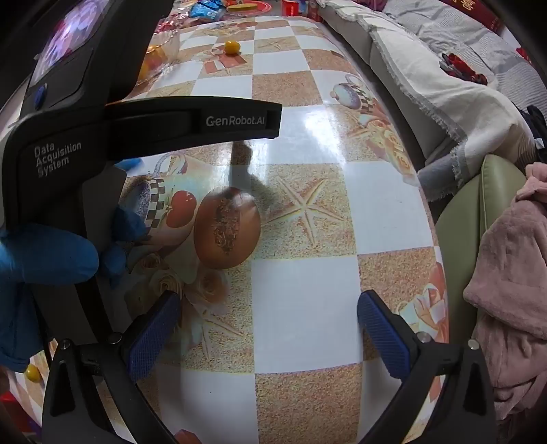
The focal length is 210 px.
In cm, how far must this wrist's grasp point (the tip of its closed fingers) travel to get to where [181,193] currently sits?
8.8

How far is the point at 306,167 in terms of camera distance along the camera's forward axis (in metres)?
0.133

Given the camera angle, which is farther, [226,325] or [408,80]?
[408,80]

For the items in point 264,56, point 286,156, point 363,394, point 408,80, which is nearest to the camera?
point 363,394

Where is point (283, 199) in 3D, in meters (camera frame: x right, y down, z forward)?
(0.009, -0.021, 0.127)

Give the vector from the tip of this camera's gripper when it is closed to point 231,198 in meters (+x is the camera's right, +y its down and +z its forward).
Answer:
(-0.024, -0.059, 0.001)

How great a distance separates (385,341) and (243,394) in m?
0.081

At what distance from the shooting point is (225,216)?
12.6cm

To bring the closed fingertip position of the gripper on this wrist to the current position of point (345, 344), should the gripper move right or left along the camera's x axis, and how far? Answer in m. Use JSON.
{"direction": "right", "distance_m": 0.041}

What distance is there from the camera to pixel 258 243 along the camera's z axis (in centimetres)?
12.0

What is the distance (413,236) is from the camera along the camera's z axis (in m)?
0.113

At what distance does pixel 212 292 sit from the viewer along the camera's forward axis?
0.112m

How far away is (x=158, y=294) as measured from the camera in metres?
0.112

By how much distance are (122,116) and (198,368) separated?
125 mm

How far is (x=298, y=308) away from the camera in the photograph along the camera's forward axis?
0.107 metres

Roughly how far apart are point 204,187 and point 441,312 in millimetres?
181

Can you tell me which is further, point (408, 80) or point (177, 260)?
point (408, 80)

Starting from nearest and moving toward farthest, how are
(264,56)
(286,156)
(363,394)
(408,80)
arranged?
1. (363,394)
2. (286,156)
3. (264,56)
4. (408,80)

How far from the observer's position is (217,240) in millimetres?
122

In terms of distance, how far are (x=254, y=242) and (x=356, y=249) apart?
59 millimetres

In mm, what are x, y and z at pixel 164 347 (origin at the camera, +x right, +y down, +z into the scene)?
(-62, 69, 101)

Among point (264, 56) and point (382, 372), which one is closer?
point (382, 372)

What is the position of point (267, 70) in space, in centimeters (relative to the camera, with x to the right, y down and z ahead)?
(-0.1, -17.8, 17.8)

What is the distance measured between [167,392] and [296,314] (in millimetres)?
97

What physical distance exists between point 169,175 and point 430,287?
0.641 feet

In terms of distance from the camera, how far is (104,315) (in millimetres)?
80

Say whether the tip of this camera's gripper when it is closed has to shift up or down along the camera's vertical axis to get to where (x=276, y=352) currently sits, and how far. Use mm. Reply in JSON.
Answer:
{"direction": "down", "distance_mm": 28}
